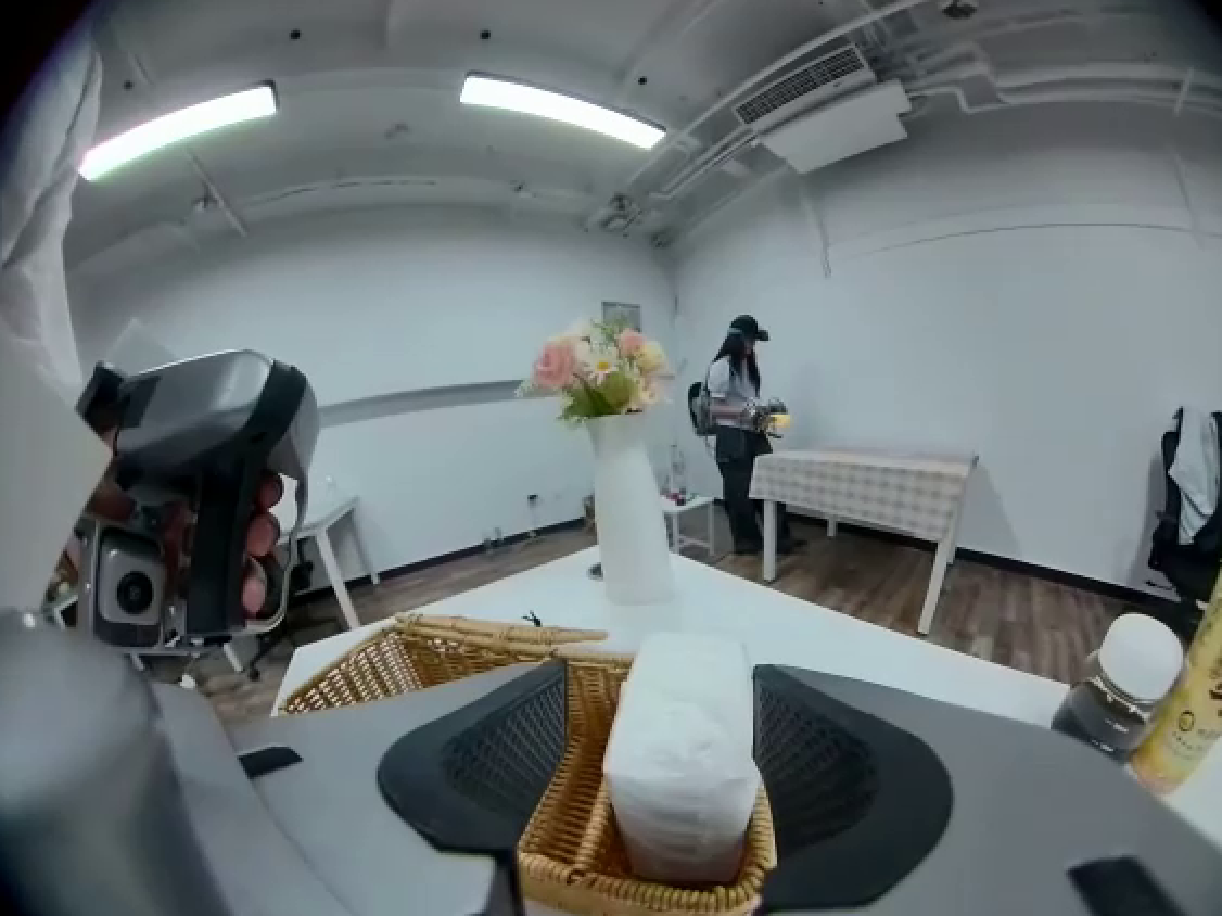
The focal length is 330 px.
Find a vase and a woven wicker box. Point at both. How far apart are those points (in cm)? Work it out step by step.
Vase: pixel (634, 550), depth ≈ 38.7 cm
Woven wicker box: pixel (430, 650), depth ≈ 22.6 cm
Difference across the image ≈ 17.3 cm
Depth difference = 38.7 - 22.6 = 16.1 cm
Straight-line distance = √(difference across the image² + depth difference²) = √(17.3² + 16.1²) = 23.6 cm
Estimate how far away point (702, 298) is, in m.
2.945
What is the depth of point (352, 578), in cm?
206.7
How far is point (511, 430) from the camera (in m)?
2.676
